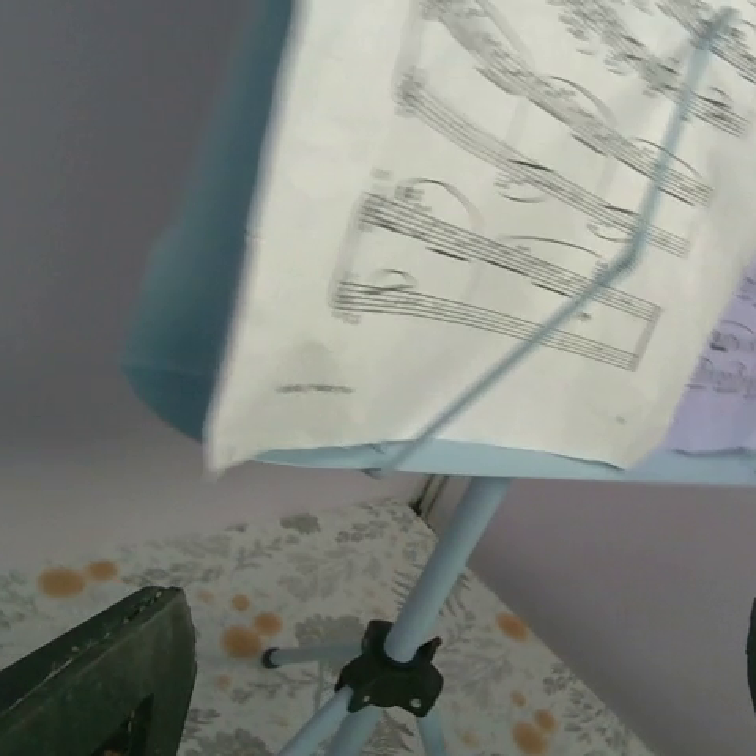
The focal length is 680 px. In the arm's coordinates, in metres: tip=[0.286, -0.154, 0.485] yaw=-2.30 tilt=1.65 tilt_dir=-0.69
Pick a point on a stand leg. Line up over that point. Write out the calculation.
Stand leg: pixel (430, 725)
Where the gripper would land: below the image
Error right in the image: about 0.093 m
Error up in the image: about 0.237 m
Image right, in the arm's axes = (cos(yaw), sin(yaw)) = (cos(-2.30), sin(-2.30)) = (-0.666, -0.746)
Image up, in the arm's axes = (-sin(yaw), cos(yaw)) = (0.746, -0.666)
Move = error right * image right + error up * image up = 0.093 * (-0.666, -0.746) + 0.237 * (0.746, -0.666) = (0.115, -0.227) m
Goal = tip + move = (0.286, -0.154) + (0.115, -0.227) = (0.401, -0.381) m
Distance to move = sqrt(0.115^2 + (-0.227)^2) = 0.254 m
Lined up to begin with (within 0.02 m)? 0.254 >= 0.02, so no
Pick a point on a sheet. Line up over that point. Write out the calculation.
Sheet: pixel (459, 161)
Where the gripper would land: below the image
Error right in the image: about -0.026 m
Error up in the image: about 0.113 m
Image right, in the arm's axes = (cos(yaw), sin(yaw)) = (cos(-2.30), sin(-2.30)) = (-0.666, -0.746)
Image up, in the arm's axes = (-sin(yaw), cos(yaw)) = (0.746, -0.666)
Move = error right * image right + error up * image up = -0.026 * (-0.666, -0.746) + 0.113 * (0.746, -0.666) = (0.102, -0.056) m
Goal = tip + move = (0.286, -0.154) + (0.102, -0.056) = (0.388, -0.210) m
Distance to move = sqrt(0.102^2 + (-0.056)^2) = 0.116 m
Lined up to begin with (within 0.02 m)? 0.116 >= 0.02, so no
